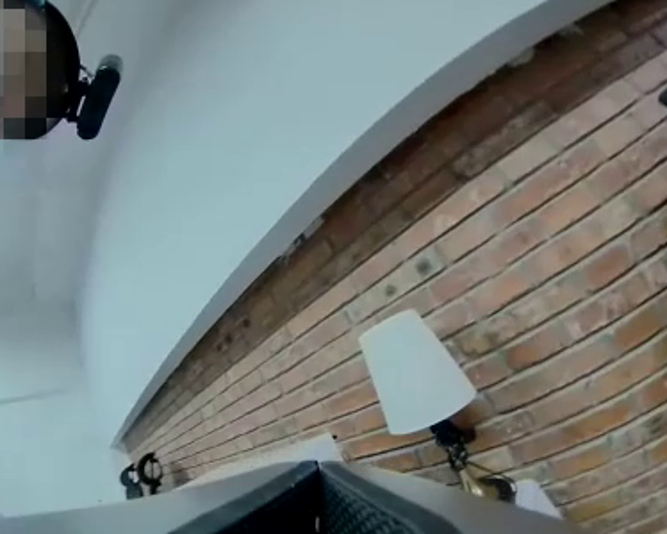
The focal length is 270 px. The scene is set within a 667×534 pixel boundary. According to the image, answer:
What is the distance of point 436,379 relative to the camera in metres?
0.354

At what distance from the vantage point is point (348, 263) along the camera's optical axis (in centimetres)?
62.9

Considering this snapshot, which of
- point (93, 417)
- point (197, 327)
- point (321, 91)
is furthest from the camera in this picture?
point (93, 417)

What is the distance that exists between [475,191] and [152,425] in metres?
2.003

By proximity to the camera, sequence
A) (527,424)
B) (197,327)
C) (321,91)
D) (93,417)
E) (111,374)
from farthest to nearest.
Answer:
(93,417) > (111,374) > (197,327) > (321,91) > (527,424)

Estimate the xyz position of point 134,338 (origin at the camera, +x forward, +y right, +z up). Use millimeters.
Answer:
(1066, -953, -301)

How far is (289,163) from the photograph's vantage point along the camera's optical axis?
1.853 feet

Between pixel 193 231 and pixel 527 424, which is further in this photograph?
pixel 193 231

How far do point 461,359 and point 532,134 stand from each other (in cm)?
45.0

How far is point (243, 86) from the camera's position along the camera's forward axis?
0.696 m

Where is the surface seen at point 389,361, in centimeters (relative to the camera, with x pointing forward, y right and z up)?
(39.9, 9.0, -14.5)

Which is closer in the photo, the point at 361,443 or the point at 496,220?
the point at 496,220

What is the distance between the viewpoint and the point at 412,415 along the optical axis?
0.346 m

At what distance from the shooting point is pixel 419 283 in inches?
21.04

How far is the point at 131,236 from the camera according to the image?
3.684 feet

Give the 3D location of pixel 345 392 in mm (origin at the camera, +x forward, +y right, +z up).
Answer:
(596, 31, -296)

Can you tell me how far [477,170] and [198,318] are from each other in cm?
80.3

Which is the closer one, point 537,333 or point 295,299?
point 537,333

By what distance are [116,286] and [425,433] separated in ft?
5.304

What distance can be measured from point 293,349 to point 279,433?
0.285m

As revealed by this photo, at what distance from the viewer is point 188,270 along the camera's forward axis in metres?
0.773

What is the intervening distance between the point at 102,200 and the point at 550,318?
2.326m

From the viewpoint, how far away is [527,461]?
1.188ft
